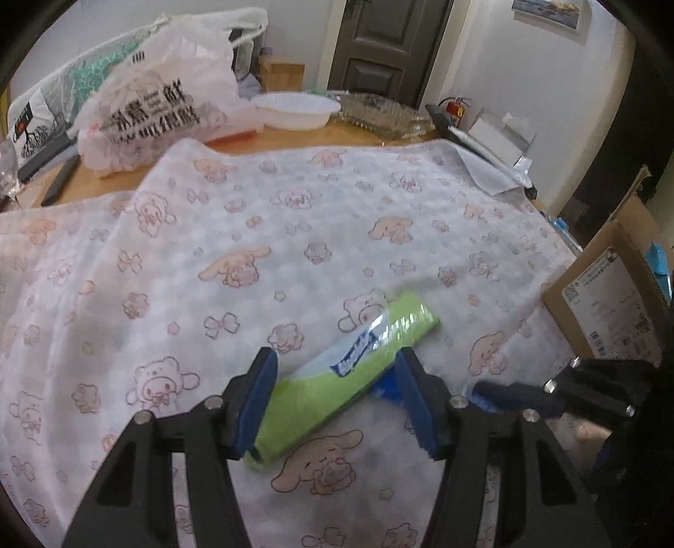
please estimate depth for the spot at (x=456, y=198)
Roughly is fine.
I'd estimate 28 cm.

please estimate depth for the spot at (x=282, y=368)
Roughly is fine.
It's roughly 13 cm from the lens.

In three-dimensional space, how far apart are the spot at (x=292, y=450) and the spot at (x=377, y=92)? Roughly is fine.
It's about 220 cm.

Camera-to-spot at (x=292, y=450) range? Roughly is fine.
It's about 10 cm away.

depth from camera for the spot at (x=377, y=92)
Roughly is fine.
That's 159 cm.

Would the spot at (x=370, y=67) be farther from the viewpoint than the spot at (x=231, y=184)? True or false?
true

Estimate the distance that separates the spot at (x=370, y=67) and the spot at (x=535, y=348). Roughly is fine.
Somewhere around 206 cm.

